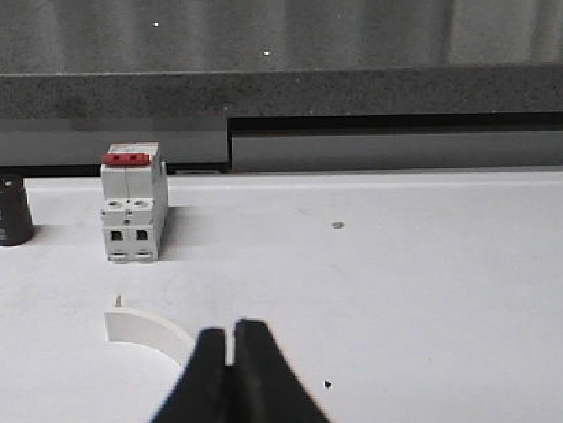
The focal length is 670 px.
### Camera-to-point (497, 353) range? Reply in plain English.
In this image, the depth of point (497, 353) is roughly 39 centimetres.

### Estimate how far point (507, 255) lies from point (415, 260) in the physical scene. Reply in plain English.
A straight line from point (415, 260) to point (507, 255) would be 6 centimetres long.

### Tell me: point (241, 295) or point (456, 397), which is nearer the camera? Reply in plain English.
Between point (456, 397) and point (241, 295), the nearer to the camera turns out to be point (456, 397).

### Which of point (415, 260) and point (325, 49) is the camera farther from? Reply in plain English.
As for point (415, 260) and point (325, 49), the farther away is point (325, 49).

